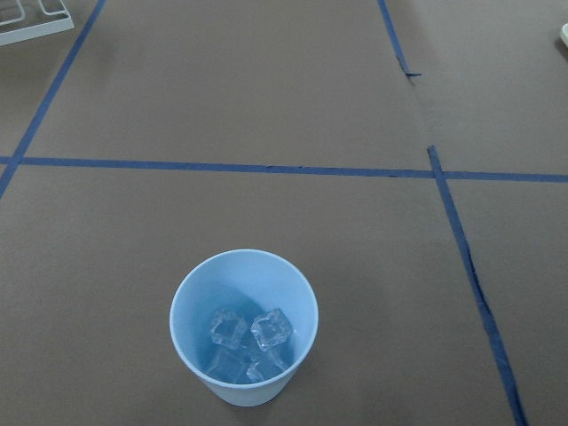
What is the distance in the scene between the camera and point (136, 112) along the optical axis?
0.435 m

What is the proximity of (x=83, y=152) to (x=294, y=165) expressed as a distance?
0.202 metres

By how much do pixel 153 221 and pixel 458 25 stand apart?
508 millimetres

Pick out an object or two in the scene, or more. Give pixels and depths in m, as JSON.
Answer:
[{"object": "light blue cup", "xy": [245, 325], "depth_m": 0.269}, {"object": "ice", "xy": [272, 328], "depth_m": 0.261}]

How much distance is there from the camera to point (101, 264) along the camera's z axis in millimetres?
323

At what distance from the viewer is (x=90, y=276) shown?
316 millimetres

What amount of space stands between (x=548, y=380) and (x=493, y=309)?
57mm

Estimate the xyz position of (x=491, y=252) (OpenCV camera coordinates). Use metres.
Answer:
(0.175, 0.031, 0.348)

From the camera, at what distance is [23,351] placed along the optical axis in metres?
0.279

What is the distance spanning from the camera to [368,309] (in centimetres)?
31.1

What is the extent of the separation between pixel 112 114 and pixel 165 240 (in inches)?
6.91

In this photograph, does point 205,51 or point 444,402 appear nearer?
point 444,402

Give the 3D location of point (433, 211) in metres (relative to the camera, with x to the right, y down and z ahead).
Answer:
(0.135, -0.003, 0.373)

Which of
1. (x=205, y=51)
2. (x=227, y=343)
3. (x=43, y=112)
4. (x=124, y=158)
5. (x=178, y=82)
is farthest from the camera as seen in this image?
(x=205, y=51)

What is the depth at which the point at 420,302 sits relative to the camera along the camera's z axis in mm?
317

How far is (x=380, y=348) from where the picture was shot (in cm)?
29.3

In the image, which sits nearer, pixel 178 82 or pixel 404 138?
pixel 404 138

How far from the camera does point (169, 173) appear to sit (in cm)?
38.5
